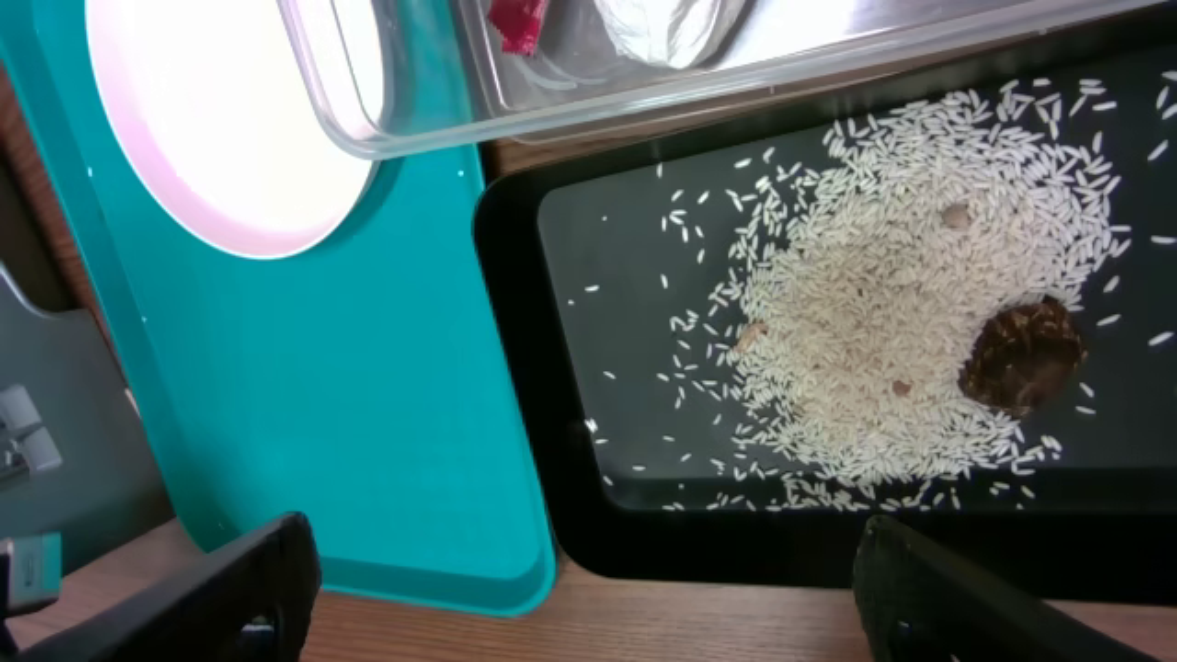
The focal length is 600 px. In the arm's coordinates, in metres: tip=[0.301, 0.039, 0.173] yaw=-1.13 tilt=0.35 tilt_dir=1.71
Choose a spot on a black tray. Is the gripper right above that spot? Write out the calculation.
Black tray: at (1089, 543)
Where the gripper would land: (724, 284)
Offset right in the image ≈ 0.147 m
Offset up in the image ≈ -0.087 m
Image right, in the arm's axes = (cos(yaw), sin(yaw)) = (cos(-1.13), sin(-1.13)) = (0.427, -0.904)
Image up, in the arm's axes = (-sin(yaw), cos(yaw)) = (0.904, 0.427)
Move = offset right * image right + offset up * image up = 0.147 * (0.427, -0.904) + (-0.087) * (0.904, 0.427) = (-0.016, -0.170) m
Goal = tip + move = (0.301, 0.039) + (-0.016, -0.170) = (0.285, -0.131) m
Length of the move = sqrt((-0.016)^2 + (-0.170)^2) = 0.171 m
Lined up (within 0.02 m)? 0.171 >= 0.02, so no
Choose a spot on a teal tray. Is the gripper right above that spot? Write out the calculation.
Teal tray: at (317, 366)
Where the gripper would land: (724, 284)
Offset right in the image ≈ -0.234 m
Offset up in the image ≈ -0.072 m
Image right, in the arm's axes = (cos(yaw), sin(yaw)) = (cos(-1.13), sin(-1.13)) = (0.427, -0.904)
Image up, in the arm's axes = (-sin(yaw), cos(yaw)) = (0.904, 0.427)
Move = offset right * image right + offset up * image up = -0.234 * (0.427, -0.904) + (-0.072) * (0.904, 0.427) = (-0.165, 0.181) m
Goal = tip + move = (0.301, 0.039) + (-0.165, 0.181) = (0.136, 0.220) m
Length of the move = sqrt((-0.165)^2 + 0.181^2) = 0.245 m
Lined up (within 0.02 m)? 0.245 >= 0.02, so no
